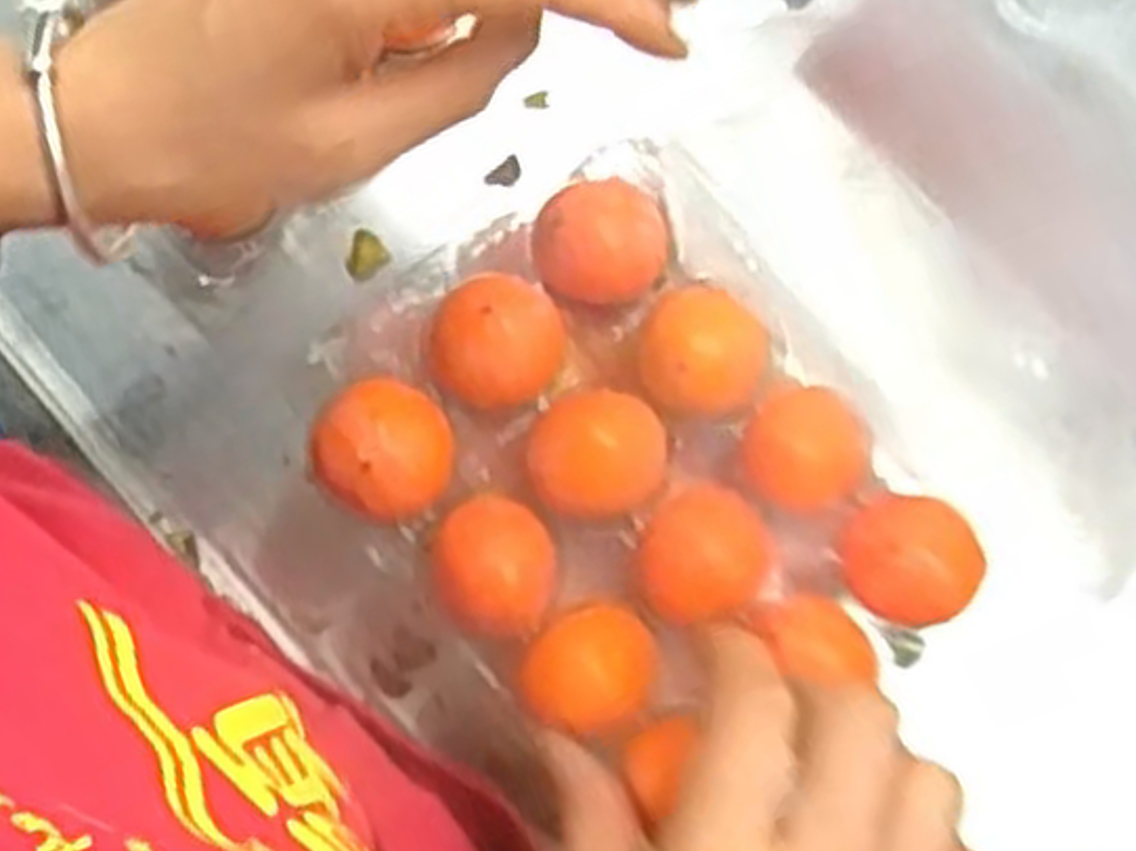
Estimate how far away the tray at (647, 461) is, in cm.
47.0
